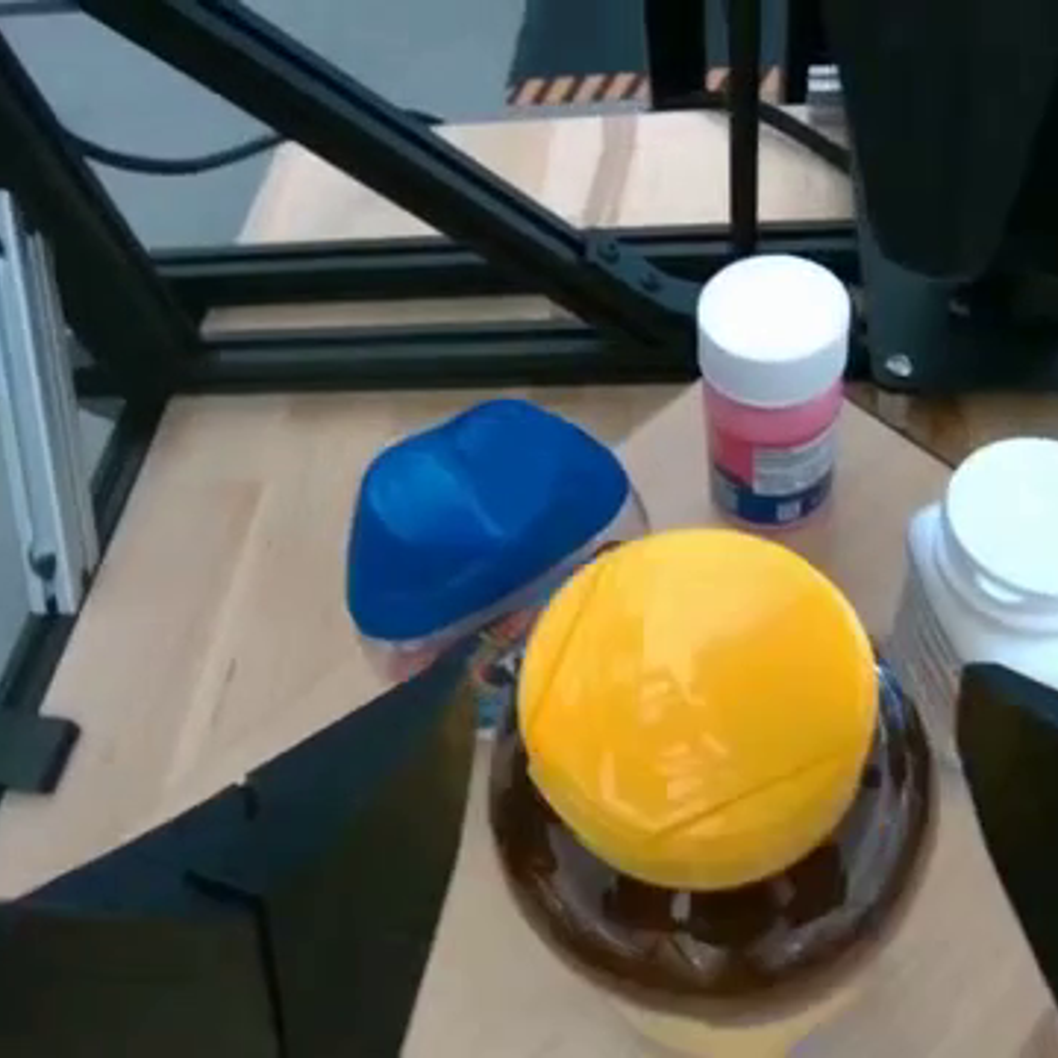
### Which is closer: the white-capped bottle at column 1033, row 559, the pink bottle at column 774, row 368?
The white-capped bottle

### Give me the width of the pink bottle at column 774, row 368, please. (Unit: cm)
3.7 cm

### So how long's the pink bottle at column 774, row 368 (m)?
0.077 m

